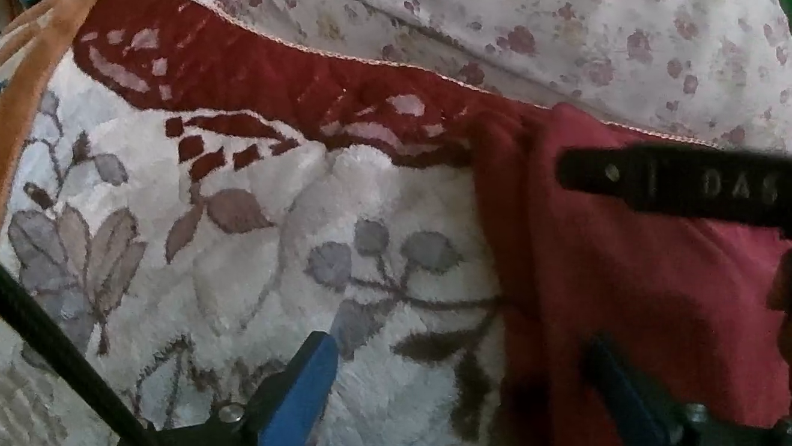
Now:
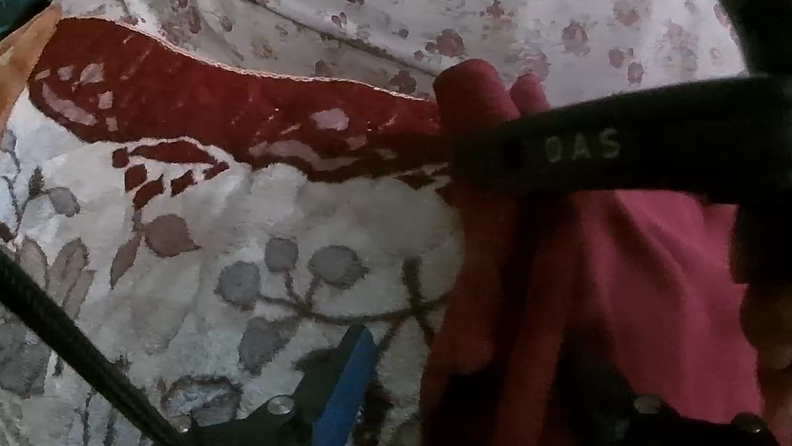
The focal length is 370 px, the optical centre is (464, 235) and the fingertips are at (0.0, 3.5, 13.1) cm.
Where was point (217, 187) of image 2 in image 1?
[288, 164]
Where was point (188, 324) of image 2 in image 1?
[271, 305]
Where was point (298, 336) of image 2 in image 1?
[393, 320]
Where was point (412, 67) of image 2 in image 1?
[481, 60]
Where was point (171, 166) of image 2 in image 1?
[232, 139]
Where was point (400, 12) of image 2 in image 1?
[475, 5]
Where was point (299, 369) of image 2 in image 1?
[399, 354]
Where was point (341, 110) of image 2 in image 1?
[417, 96]
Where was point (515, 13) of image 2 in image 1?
[586, 17]
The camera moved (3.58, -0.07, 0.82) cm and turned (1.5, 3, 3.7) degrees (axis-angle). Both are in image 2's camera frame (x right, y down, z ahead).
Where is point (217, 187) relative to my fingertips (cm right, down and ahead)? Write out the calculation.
Same point in image 1: (288, 164)
Lens distortion: too large to triangulate
Estimated depth ≈ 19.8 cm
Right of the camera ≈ -15.9 cm
Down from the camera ≈ -3.1 cm
Offset = (right, down, depth) − fingertips = (-15.9, -3.1, 19.8) − (0.0, 3.5, 13.1) = (-15.9, -6.6, 6.7) cm
Between the fingers? no
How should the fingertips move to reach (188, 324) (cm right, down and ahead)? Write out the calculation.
Same point in image 1: (271, 305)
Lens distortion: too large to triangulate
Estimated depth ≈ 13.0 cm
Right of the camera ≈ -12.6 cm
Down from the camera ≈ 4.1 cm
Offset = (right, down, depth) − fingertips = (-12.6, 4.1, 13.0) − (0.0, 3.5, 13.1) = (-12.6, 0.6, -0.1) cm
Between the fingers? no
